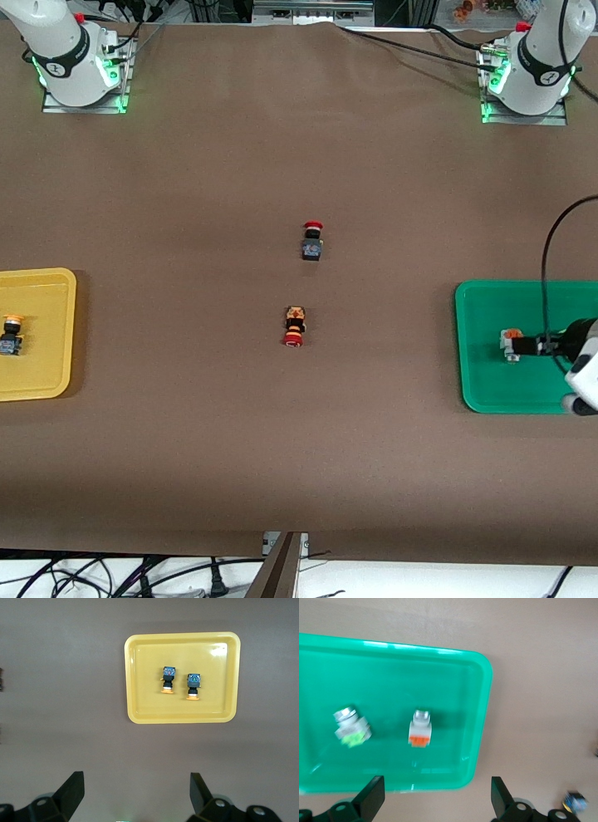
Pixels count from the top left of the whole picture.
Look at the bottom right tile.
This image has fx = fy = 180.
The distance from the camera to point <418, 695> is 30.4 cm.
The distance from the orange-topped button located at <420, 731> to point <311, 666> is 18.8 cm.
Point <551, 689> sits 33.6 cm from the camera.
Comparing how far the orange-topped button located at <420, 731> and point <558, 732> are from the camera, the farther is point <558, 732>.
